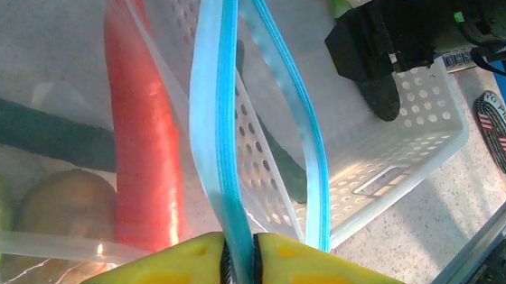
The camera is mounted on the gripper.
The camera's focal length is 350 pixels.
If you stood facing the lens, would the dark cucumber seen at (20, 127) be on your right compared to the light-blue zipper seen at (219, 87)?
yes
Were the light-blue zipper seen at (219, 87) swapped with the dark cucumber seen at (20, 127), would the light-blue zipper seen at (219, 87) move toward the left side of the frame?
yes
